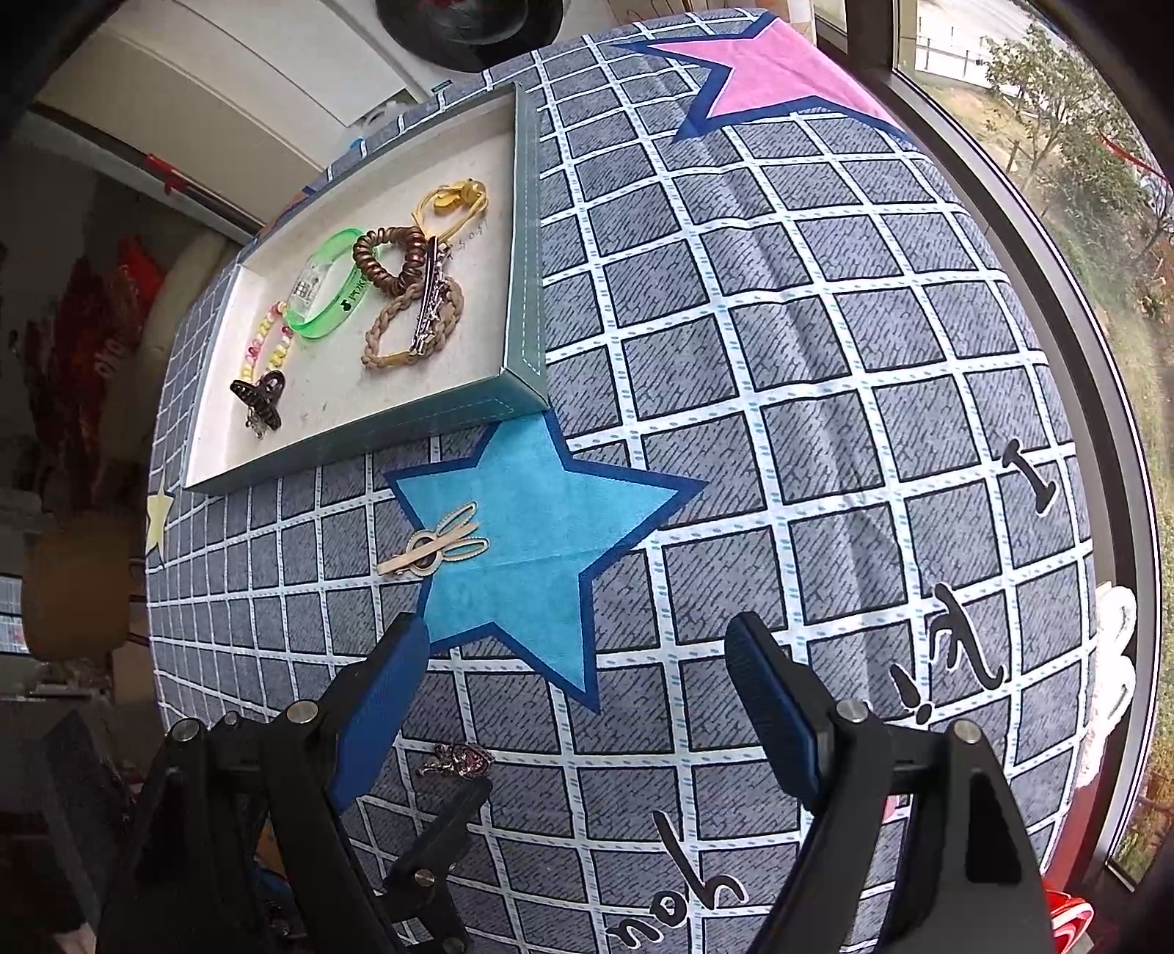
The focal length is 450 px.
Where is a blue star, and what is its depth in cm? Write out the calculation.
Location: (556, 518)
Edges: (470, 640), (564, 439)
Size in the image = √((564 − 470)² + (640 − 439)²) = 222 px
True size ≈ 8.8 cm
Depth = focal length × true size ÷ size in the image = 450 × 8.8 ÷ 222 = 17.8 cm
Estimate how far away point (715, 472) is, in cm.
14.6
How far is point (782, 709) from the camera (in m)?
0.075
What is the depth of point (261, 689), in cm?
22.6
